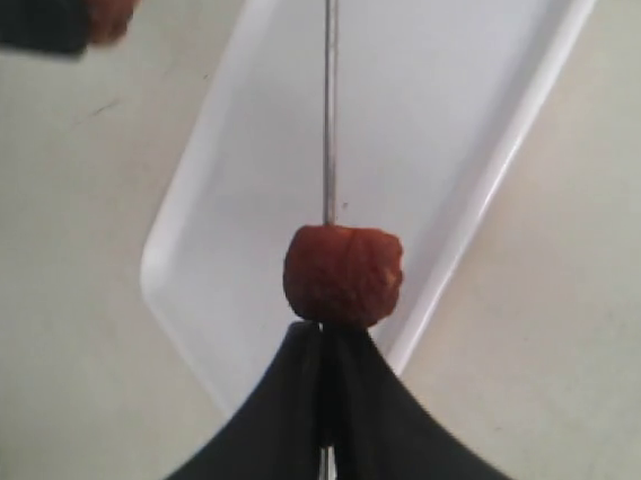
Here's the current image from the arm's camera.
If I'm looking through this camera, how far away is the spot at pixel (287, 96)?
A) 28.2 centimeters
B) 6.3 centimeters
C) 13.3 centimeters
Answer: A)
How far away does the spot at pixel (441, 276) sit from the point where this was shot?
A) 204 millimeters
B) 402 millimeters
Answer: A)
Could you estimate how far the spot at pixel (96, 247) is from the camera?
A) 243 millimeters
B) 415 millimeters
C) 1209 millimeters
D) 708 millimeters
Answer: B)
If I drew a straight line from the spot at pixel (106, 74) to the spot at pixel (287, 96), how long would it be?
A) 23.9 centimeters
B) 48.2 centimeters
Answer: A)
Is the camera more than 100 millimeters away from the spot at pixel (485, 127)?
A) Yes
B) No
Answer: A)
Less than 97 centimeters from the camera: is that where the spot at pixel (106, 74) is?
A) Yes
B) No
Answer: A)
